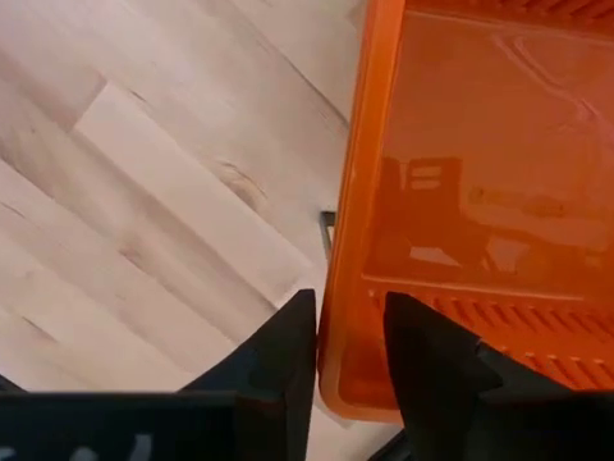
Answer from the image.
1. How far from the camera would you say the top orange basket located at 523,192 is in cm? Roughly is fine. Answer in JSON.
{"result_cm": 18}
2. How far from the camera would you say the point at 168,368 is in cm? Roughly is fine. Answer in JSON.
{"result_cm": 34}
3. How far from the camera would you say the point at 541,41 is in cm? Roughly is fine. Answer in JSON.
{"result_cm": 17}
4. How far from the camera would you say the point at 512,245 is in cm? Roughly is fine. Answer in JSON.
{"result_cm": 19}
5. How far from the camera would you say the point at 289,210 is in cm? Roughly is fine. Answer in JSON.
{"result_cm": 30}
